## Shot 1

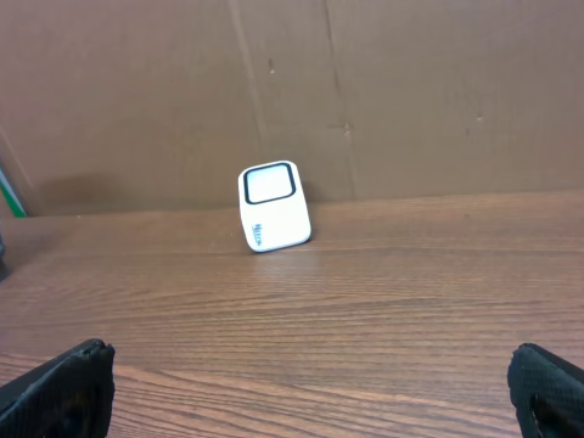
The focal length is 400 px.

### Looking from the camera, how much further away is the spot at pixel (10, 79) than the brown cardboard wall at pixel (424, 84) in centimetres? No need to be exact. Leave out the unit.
28

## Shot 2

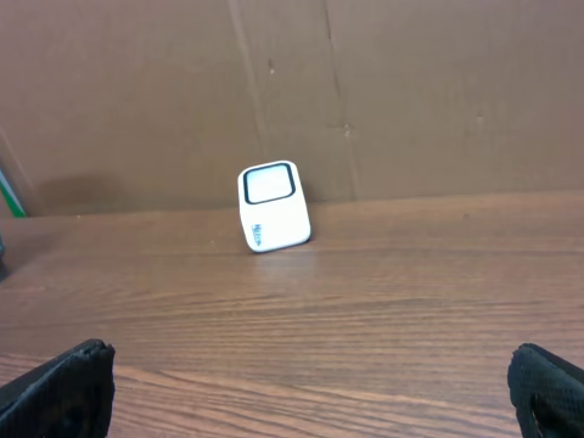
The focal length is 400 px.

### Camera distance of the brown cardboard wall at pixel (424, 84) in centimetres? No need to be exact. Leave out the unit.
53

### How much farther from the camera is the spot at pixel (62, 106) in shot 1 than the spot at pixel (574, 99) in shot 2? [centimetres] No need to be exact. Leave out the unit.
32

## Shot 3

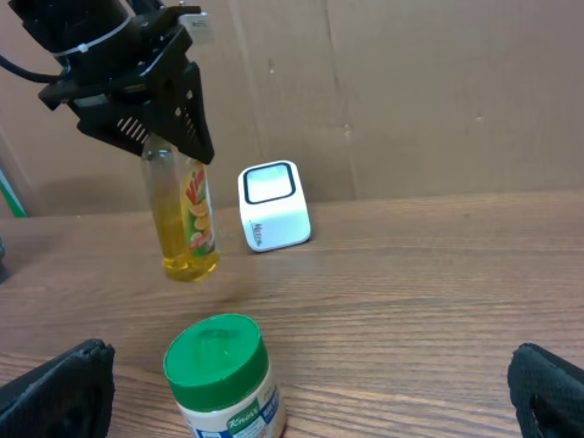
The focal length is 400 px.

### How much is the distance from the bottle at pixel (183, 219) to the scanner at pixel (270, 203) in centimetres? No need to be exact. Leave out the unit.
20

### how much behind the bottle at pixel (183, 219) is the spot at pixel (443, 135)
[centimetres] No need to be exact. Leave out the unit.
20

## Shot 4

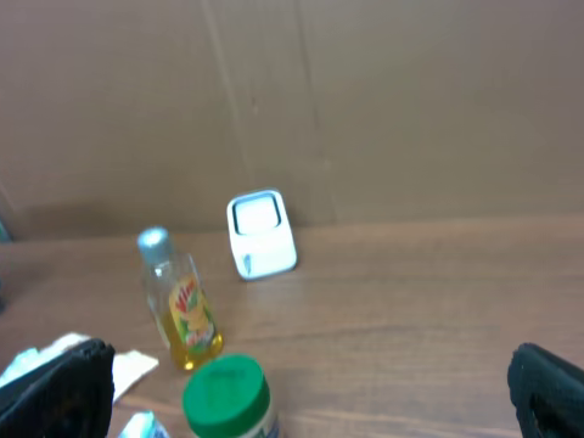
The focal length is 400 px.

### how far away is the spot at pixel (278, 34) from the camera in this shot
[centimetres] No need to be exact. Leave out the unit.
58

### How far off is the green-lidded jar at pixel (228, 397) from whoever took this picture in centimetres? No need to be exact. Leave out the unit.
31

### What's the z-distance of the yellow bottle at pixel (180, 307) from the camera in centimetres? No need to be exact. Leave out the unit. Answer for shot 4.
42

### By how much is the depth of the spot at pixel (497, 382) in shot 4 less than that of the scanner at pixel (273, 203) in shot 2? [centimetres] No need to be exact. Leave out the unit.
19

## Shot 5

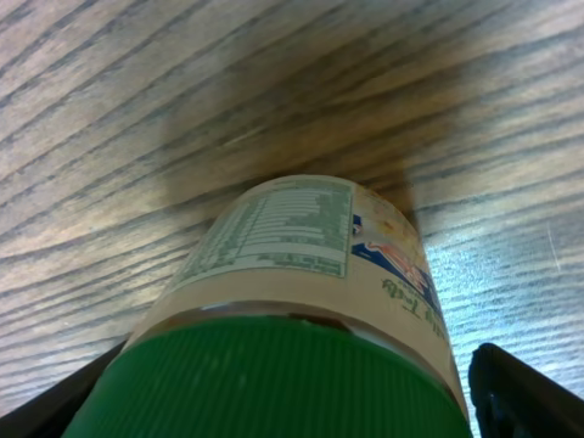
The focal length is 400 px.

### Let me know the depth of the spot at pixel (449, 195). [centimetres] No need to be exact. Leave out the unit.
11

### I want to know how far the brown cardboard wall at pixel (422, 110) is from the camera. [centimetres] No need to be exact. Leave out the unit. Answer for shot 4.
57

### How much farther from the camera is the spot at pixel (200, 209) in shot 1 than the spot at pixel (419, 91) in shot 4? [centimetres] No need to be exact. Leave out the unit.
21

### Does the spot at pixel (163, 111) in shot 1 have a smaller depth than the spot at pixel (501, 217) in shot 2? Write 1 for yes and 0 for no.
0

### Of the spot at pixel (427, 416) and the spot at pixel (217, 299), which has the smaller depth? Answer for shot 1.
spot at pixel (427, 416)

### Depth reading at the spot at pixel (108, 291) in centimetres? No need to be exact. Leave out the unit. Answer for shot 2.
55

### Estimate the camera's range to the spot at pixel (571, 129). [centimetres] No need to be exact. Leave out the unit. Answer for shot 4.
51

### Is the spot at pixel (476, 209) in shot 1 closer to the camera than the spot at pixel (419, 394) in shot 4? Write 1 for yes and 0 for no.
0

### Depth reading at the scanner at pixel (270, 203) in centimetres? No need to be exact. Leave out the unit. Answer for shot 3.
54

